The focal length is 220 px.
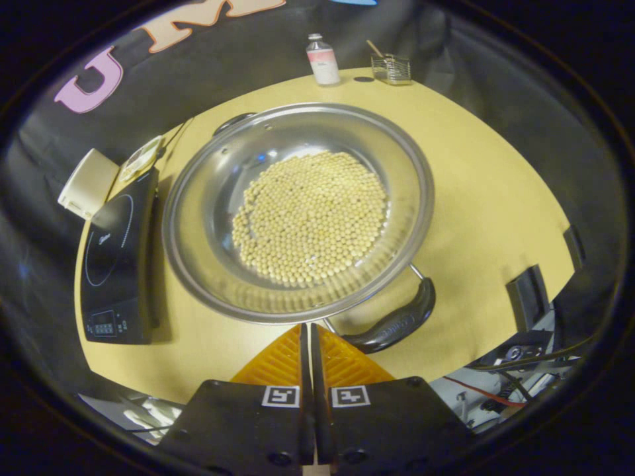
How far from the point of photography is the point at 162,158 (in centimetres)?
41.5

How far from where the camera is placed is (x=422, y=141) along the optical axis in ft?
0.911

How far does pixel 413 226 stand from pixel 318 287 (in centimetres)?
10.8

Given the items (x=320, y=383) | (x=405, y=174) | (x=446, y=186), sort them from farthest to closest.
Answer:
1. (x=446, y=186)
2. (x=405, y=174)
3. (x=320, y=383)

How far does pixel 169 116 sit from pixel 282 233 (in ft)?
2.019

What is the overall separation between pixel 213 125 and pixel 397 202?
1.592 ft

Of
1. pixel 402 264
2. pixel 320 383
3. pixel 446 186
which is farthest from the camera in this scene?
pixel 446 186

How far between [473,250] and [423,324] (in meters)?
0.113

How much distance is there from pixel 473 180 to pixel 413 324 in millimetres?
244

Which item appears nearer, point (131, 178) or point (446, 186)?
point (446, 186)

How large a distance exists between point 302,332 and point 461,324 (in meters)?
0.172

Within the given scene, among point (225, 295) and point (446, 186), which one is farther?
point (446, 186)

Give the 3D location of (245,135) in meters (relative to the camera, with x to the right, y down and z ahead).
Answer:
(-0.099, -0.163, 0.252)

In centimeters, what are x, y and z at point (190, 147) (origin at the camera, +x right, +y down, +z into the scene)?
(-29.6, -24.7, 39.5)

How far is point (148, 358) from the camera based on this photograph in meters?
0.202

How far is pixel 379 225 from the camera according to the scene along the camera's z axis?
224 millimetres

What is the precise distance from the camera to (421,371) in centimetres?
15.6

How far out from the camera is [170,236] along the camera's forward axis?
0.193m

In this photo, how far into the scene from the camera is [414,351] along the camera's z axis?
0.551 feet

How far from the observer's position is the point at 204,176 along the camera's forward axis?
0.242 m

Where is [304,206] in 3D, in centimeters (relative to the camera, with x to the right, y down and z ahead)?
(-1.5, -4.3, 25.5)

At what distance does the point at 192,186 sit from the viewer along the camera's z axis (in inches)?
9.06

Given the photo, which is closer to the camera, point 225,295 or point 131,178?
point 225,295
